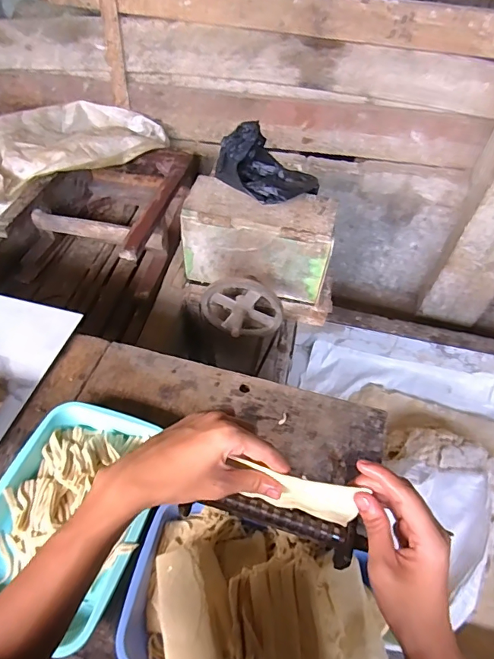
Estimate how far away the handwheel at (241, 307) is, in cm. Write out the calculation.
Endpoints: (200, 307), (283, 307)
Real size ≈ 19.7 cm
Size in the image = 283 - 200 = 83 px
Focal length ≈ 440 px
Depth = focal length * real size / size in the image = 440 * 19.7 / 83 = 104.4 cm
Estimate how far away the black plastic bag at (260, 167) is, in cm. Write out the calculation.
Endpoints: (241, 123), (316, 195)
Real size ≈ 24.1 cm
Size in the image = sqrt((316 - 241)^2 + (195 - 123)^2) = 104 px
Depth = focal length * real size / size in the image = 440 * 24.1 / 104 = 102.0 cm
